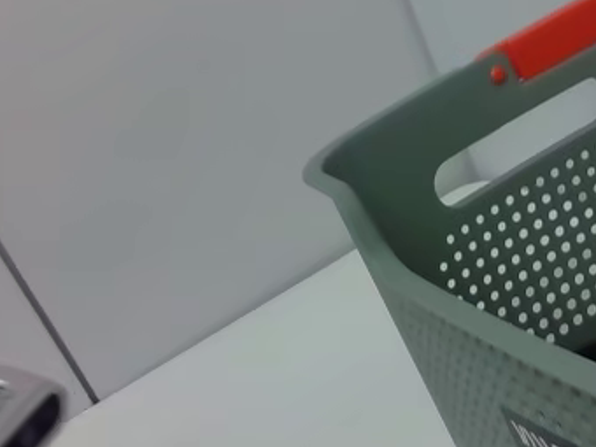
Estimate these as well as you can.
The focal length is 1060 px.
From the viewpoint of this photo, point (170, 214) is 890 mm away.
Comparing point (363, 412) with point (342, 279), the object at greater depth is point (342, 279).
distance from point (363, 412) to point (588, 263) is roughly 188 mm
Seen from the camera, point (307, 270) lies at a depth of 936 mm.
For point (41, 44) versus point (588, 263), the deeper object is point (41, 44).
The segment joining point (342, 279) and point (41, 44) has a length of 301 mm.
